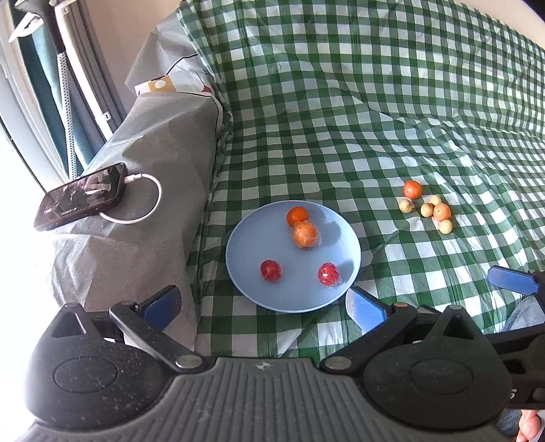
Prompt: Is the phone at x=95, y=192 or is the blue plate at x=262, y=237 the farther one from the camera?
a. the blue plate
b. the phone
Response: a.

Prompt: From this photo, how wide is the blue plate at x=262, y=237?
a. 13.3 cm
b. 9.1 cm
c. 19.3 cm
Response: c.

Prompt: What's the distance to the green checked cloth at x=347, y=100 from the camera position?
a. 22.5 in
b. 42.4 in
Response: a.

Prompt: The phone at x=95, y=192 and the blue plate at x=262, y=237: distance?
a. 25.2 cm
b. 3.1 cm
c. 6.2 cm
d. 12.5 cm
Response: a.

